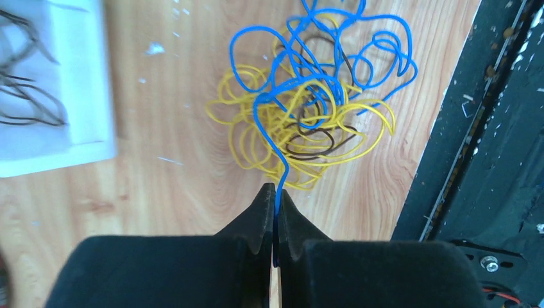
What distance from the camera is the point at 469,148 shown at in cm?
22.8

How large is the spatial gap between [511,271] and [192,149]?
0.31 meters

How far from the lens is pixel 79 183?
0.872 ft

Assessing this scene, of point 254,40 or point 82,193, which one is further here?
point 82,193

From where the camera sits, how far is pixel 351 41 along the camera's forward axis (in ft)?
0.66

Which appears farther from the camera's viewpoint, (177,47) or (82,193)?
(82,193)

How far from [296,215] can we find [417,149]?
0.549 feet

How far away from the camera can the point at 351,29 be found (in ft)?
0.65

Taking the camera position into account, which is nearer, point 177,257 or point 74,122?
point 177,257

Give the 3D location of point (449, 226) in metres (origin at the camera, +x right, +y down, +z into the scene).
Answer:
(0.156, 0.063, 0.248)

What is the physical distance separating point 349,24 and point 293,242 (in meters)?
0.17

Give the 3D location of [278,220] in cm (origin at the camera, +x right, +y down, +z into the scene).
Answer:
(0.1, 2.2, 9.6)

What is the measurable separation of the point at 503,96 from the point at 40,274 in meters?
0.49

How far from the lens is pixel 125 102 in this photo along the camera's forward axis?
0.762ft

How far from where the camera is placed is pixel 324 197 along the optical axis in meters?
0.25

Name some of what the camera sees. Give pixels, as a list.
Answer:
- cables (308,122)

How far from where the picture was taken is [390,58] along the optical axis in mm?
203

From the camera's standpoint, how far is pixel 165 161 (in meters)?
0.25
